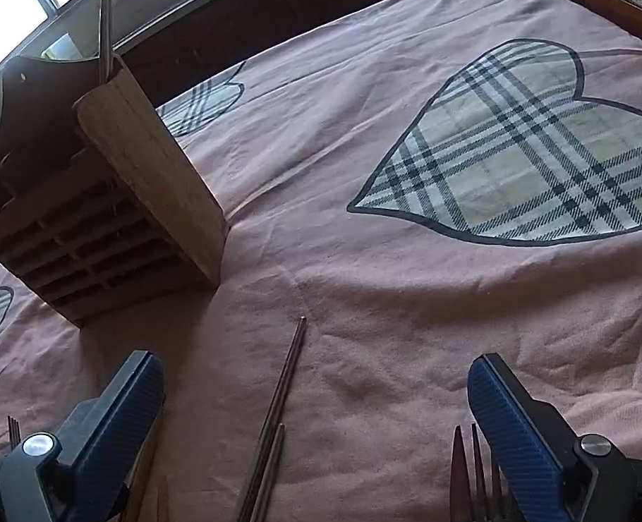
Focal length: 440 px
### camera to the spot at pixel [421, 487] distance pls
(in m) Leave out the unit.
0.137

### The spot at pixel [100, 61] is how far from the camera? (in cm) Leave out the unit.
20.3

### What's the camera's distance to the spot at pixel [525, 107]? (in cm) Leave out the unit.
23.5

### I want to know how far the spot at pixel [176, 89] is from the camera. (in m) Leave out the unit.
1.271

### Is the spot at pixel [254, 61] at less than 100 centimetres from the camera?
yep

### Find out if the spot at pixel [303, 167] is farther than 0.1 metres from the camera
yep

